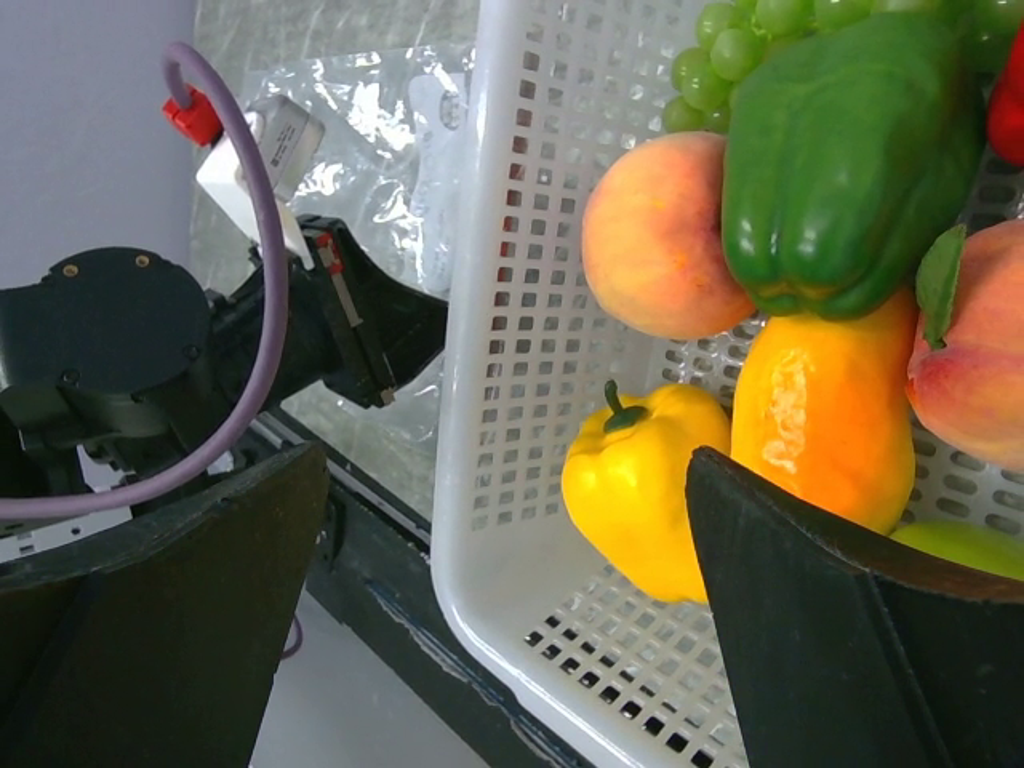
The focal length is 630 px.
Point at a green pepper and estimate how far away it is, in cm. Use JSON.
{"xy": [855, 148], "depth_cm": 17.2}
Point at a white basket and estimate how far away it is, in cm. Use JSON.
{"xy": [616, 668], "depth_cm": 26.1}
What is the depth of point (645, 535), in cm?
25.2
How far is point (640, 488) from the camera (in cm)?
24.7
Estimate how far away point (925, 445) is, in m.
0.24
